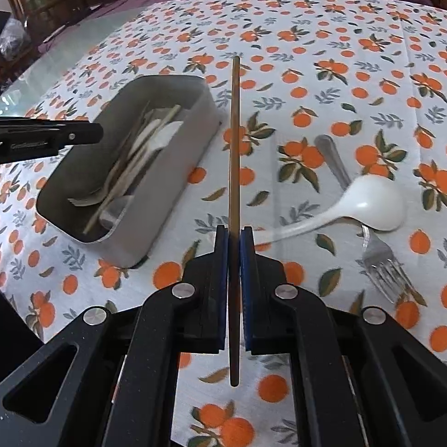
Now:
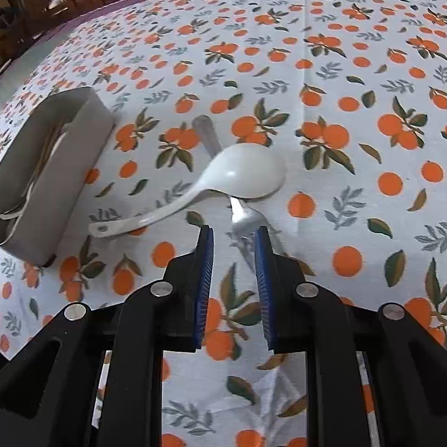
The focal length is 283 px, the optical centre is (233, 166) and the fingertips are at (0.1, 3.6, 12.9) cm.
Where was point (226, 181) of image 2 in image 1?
[360, 211]
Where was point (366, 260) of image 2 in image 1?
out of view
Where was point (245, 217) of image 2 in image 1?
[374, 247]
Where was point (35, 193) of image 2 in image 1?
[143, 188]
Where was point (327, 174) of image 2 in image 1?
[439, 216]
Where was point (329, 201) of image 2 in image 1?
[440, 242]
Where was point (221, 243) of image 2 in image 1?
[348, 269]
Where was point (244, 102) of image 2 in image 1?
[364, 130]
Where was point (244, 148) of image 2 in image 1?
[375, 180]
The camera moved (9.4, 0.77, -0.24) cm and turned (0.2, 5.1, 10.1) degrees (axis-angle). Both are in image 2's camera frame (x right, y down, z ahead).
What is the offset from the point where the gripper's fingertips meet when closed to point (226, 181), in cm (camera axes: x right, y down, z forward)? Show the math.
In image 1: (360, 211)
Lens distortion: too large to triangulate
Estimated depth ≈ 21.6 cm
Right of the camera = (x - centre x) · depth / focal length = (226 - 233) · 21.6 / 283 = -0.5 cm
Down from the camera = (y - centre y) · depth / focal length = (181 - 166) · 21.6 / 283 = 1.1 cm
From the fingertips = (right, down, depth) - fingertips = (-0.5, 1.1, 21.6) - (0.1, 3.6, 12.9) = (-0.6, -2.5, 8.7) cm
Would the fingertips close on that exact spot? no
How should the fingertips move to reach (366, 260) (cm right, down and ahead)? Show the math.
In image 1: out of view, so can't triangulate
Estimated depth ≈ 16.8 cm
Right of the camera ≈ 8.9 cm
Down from the camera ≈ 6.3 cm
From the fingertips = (right, down, depth) - fingertips = (8.9, 6.3, 16.8) - (0.1, 3.6, 12.9) = (8.8, 2.7, 3.9) cm
Would the fingertips close on that exact spot? no
